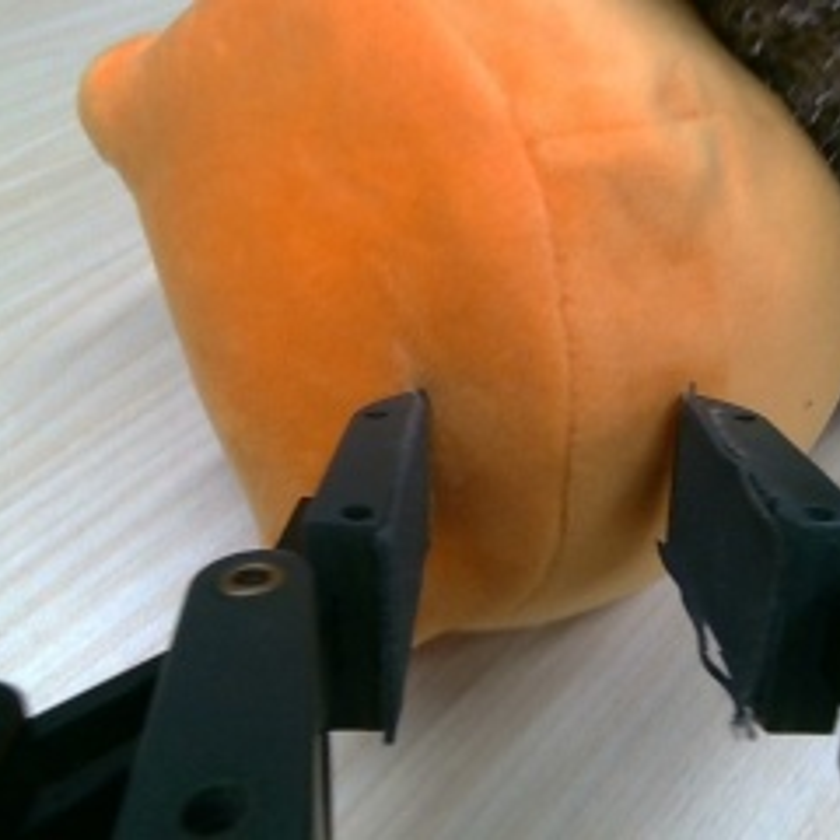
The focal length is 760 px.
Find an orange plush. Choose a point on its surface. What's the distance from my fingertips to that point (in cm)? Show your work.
Where the fingertips would meet: pixel (555, 463), depth: about 11.2 cm
Orange plush: pixel (488, 201), depth: about 10.6 cm
Forward = object depth - fingertip depth = 10.6 - 11.2 = -0.6 cm
Right of the fingertips: about -1.0 cm
Down from the fingertips: about -3.7 cm
Straight-line distance = sqrt(forward^2 + right^2 + down^2) = sqrt((-0.6)^2 + (-1.0)^2 + (-3.7)^2) = 3.9 cm
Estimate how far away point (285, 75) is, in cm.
10.3
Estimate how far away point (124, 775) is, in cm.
6.2
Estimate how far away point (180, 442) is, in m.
0.178
